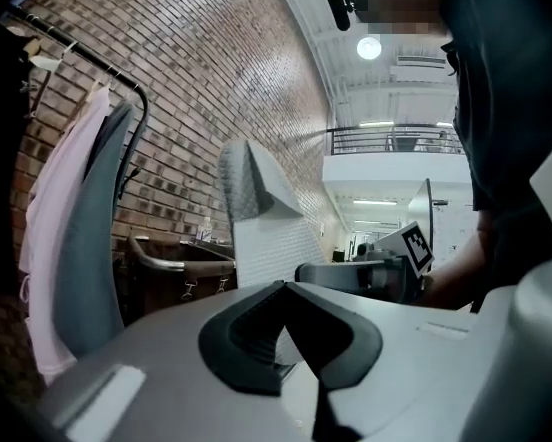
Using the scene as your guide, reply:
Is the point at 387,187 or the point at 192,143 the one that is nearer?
the point at 192,143

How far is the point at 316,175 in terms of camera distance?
9.005ft

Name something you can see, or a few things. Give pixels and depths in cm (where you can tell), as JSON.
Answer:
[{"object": "round lamp", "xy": [370, 48]}, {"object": "railed mezzanine", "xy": [393, 140], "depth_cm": 256.7}]

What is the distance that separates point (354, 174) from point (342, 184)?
0.385 m

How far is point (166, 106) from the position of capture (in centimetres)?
53.6

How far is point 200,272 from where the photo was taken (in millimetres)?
348

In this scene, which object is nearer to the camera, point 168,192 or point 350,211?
point 168,192

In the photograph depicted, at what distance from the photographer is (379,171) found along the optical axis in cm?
253.2

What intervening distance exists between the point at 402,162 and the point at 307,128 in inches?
79.79

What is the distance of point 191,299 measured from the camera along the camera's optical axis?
0.351m

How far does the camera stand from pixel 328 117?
361.9cm

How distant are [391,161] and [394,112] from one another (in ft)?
8.769

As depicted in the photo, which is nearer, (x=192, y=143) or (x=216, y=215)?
(x=192, y=143)

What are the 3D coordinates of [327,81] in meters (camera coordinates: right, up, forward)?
(1.409, 3.883, 3.096)

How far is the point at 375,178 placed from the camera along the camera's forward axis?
2.562 metres

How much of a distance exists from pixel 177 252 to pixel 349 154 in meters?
3.415

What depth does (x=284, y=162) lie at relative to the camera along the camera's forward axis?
162.0 centimetres

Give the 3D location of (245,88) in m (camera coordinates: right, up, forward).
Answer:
(-0.259, 1.062, 0.956)
